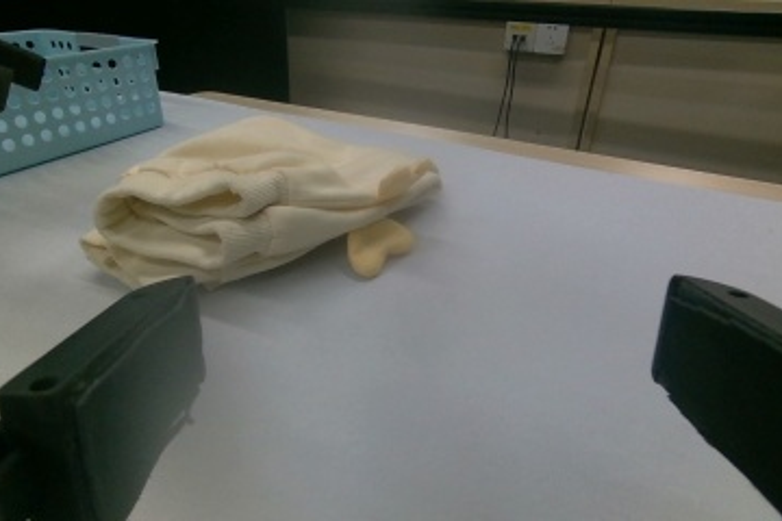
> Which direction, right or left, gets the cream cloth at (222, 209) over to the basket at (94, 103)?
left
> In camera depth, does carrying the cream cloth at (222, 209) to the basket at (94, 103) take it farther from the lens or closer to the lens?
farther
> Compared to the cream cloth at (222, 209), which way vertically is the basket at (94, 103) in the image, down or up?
up
